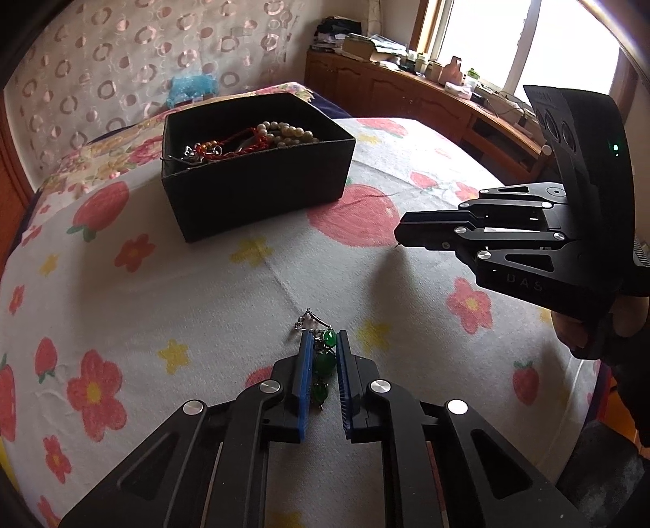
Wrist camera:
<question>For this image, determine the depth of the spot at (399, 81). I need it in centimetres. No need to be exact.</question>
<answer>109</answer>
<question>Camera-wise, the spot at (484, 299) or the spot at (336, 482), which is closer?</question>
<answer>spot at (336, 482)</answer>
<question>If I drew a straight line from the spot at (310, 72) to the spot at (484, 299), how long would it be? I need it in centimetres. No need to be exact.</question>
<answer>227</answer>
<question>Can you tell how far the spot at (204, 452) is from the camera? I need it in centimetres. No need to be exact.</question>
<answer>5</answer>
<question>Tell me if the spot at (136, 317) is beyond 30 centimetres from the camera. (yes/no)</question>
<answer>No</answer>
